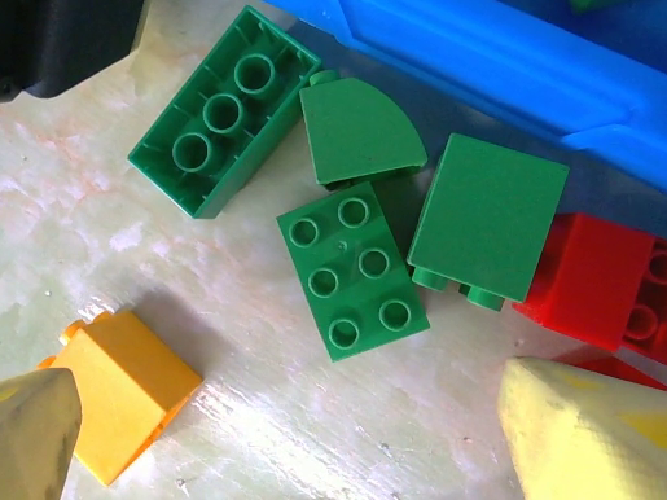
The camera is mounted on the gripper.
Which is horizontally closer to the right edge of the image, the yellow plastic brick at (126, 391) or the red plastic brick at (599, 279)?
Answer:
The red plastic brick.
With the camera looking straight north, which compass direction, east or west, leads from the yellow plastic brick at (126, 391) toward the red plastic brick at (599, 279)?
Answer:
East.
